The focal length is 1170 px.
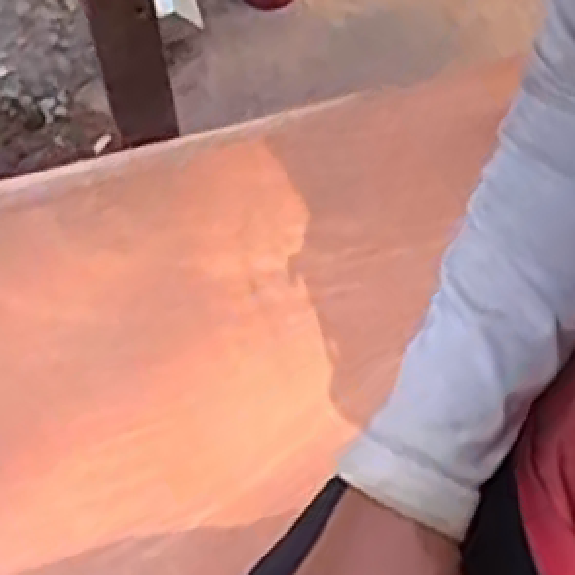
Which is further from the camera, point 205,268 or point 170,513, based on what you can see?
point 205,268

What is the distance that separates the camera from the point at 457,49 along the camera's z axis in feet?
4.445

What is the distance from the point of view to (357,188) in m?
0.928

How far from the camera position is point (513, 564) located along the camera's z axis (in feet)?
2.148

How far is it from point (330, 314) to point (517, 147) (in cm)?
36.3

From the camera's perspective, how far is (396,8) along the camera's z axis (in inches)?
55.52

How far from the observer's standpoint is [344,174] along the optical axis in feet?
3.084

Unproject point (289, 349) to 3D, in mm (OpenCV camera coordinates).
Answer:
(1, 45, 858)

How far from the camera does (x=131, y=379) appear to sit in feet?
2.810

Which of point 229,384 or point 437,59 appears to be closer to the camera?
point 229,384

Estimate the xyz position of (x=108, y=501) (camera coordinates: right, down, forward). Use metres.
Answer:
(-0.122, 0.146, 0.804)

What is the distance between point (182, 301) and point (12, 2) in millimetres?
632

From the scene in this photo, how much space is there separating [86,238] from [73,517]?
9.47 inches

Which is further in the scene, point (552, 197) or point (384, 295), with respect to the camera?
point (384, 295)

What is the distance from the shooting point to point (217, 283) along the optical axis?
0.897 meters

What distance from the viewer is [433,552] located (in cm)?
46.9

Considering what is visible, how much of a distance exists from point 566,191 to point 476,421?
0.343 ft

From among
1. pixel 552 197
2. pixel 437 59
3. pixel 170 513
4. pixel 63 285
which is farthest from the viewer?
pixel 437 59

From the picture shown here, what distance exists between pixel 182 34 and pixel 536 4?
1.341ft

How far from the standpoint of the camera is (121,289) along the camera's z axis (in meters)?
0.901

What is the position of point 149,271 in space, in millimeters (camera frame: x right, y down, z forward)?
(-107, -12, 910)

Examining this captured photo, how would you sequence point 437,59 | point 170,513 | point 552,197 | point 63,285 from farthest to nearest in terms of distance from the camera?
point 437,59
point 63,285
point 170,513
point 552,197

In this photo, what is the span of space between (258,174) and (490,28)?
1.650 feet
